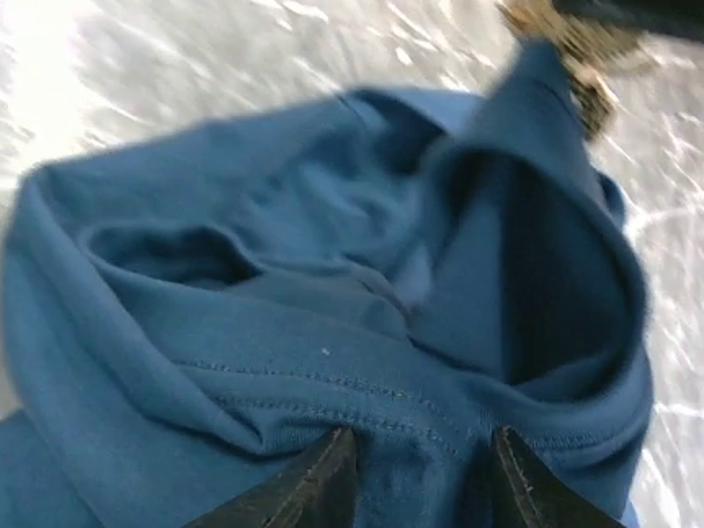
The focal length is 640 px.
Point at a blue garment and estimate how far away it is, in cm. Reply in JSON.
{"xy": [402, 265], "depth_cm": 26.2}
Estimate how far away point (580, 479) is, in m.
0.147
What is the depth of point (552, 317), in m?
0.155
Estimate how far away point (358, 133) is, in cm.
24.9
